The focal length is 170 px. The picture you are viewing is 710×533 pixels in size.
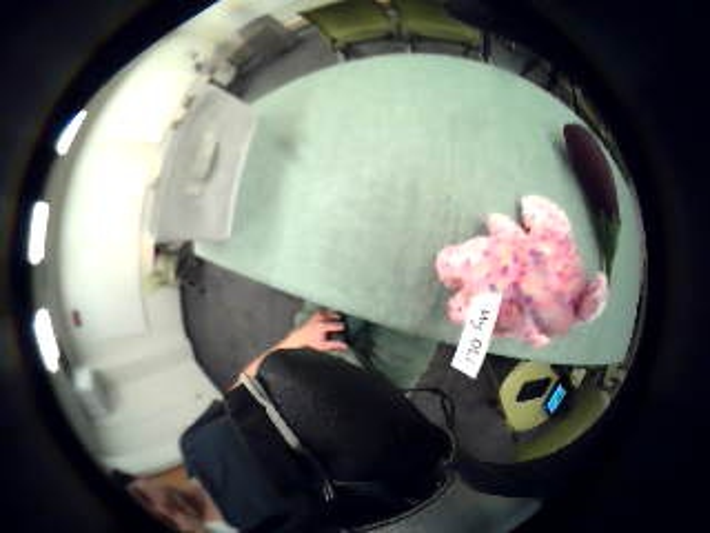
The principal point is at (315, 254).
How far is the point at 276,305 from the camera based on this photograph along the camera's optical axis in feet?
4.21

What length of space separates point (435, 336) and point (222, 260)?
0.43 m

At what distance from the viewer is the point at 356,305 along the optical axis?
0.738 ft

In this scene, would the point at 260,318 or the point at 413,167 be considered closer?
the point at 413,167

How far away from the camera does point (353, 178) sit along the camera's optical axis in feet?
0.74

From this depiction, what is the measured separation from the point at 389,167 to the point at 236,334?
73.11 inches

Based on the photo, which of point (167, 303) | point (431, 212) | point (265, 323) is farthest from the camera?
point (167, 303)

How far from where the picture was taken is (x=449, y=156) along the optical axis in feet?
0.53

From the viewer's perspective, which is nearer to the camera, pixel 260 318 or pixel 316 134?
pixel 316 134

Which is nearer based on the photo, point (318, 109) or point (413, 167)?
point (413, 167)

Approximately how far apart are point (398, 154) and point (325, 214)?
133 mm

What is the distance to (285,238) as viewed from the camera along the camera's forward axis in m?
0.29

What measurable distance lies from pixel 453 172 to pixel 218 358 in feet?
8.29

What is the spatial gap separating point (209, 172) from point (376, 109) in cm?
32.0

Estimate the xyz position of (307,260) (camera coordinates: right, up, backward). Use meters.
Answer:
(-0.012, -0.009, -0.264)

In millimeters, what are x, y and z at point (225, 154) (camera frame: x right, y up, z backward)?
(-192, 216, -307)

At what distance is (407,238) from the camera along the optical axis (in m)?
0.19

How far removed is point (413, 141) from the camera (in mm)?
183

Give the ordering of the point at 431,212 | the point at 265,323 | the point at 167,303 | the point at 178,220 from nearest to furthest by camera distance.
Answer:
the point at 431,212
the point at 178,220
the point at 265,323
the point at 167,303

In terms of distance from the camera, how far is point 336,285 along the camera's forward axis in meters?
0.24

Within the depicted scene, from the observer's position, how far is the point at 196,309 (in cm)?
196.6

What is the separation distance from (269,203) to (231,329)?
1.73 metres

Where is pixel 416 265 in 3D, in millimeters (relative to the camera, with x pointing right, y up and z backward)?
(121, -12, -188)
